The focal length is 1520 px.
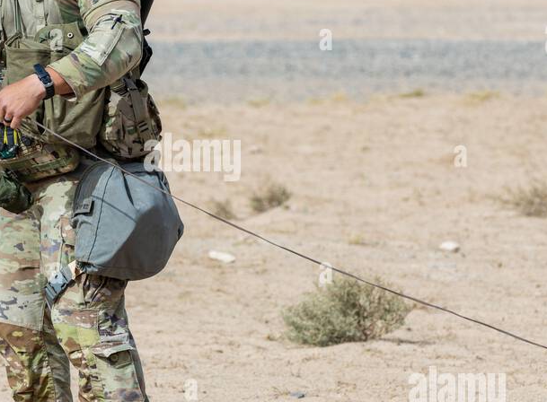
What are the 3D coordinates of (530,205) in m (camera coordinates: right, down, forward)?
(1.73, 0.03, 10.32)

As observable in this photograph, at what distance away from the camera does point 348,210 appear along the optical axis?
34.5 ft

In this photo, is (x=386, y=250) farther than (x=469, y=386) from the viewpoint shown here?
Yes

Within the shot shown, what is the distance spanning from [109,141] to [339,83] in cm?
1018

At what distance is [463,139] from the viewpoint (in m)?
12.5

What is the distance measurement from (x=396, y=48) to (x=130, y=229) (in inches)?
483

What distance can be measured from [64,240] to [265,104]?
910cm

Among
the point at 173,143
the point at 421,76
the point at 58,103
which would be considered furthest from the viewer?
the point at 421,76

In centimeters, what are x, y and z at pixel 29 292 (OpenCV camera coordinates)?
(-78, 29, 479)

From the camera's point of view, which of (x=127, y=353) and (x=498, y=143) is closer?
(x=127, y=353)

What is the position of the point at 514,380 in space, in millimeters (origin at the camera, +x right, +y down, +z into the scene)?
(1077, 803, 6869)

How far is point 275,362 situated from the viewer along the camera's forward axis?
7223 mm

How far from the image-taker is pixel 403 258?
361 inches

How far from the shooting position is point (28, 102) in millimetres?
4328

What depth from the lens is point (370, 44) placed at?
16.9 m

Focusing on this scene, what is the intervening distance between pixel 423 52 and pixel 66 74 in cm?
1231

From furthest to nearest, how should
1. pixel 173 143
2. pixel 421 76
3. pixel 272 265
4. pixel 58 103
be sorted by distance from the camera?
1. pixel 421 76
2. pixel 173 143
3. pixel 272 265
4. pixel 58 103

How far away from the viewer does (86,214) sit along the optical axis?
4.60m

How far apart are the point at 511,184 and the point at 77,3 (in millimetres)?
6983

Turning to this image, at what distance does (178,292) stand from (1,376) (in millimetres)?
1808

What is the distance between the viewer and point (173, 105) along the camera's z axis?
1345 cm

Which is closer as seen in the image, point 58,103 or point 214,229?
point 58,103

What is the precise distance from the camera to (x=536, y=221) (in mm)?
10178
